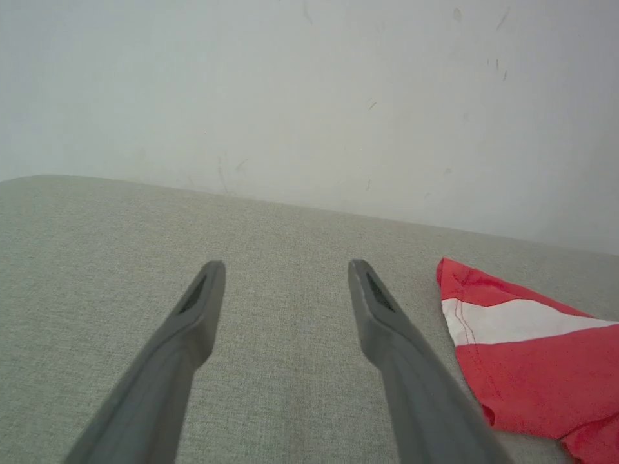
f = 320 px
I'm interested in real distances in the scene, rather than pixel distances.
Operator: Can you measure the point at (320, 217) to the point at (508, 214)? Roughly is fine. Don't use digits.
Robot: Fifteen inches
Operator: Determine whether the point at (508, 214) is positioned at a distance of less than 50 inches from the camera.
Robot: Yep
Operator: closer to camera: the point at (24, 202) or the point at (443, 85)?
Robot: The point at (24, 202)
Operator: Is it the point at (320, 217) or the point at (88, 328) that's closer to the camera?
Robot: The point at (88, 328)
Operator: Range to the point at (577, 204)? Roughly is fine. Don't use digits.
Robot: Twenty-two inches
Operator: What depth would a depth sensor at the camera report for the point at (458, 178)? Roughly is fine. Don't use digits.
Robot: Twenty-two inches
